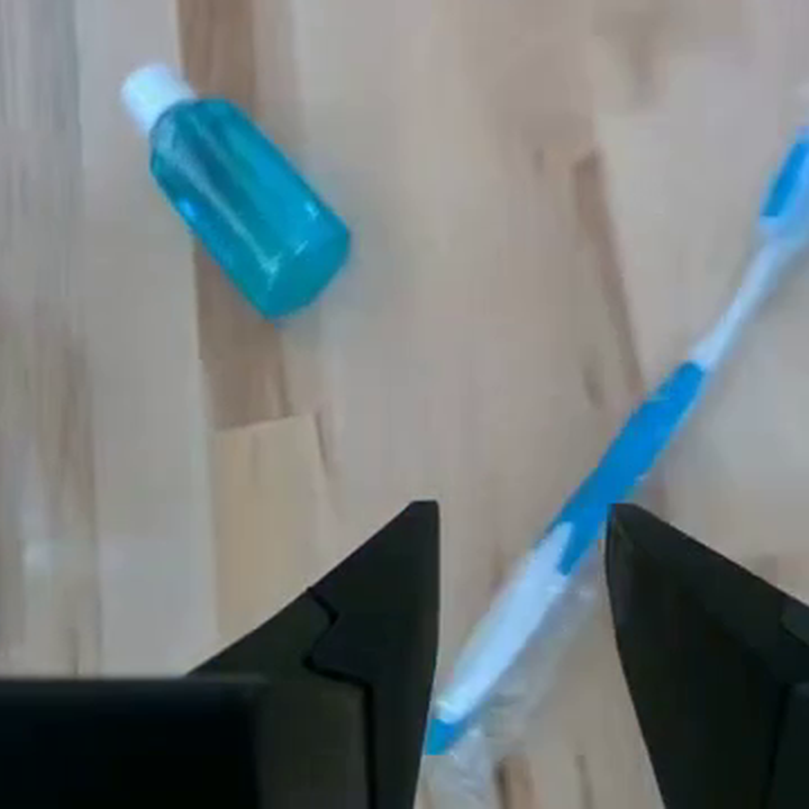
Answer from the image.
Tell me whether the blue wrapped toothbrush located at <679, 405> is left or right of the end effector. Looks like right.
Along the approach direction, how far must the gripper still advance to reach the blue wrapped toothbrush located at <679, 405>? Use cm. The blue wrapped toothbrush located at <679, 405>: 7.2 centimetres.
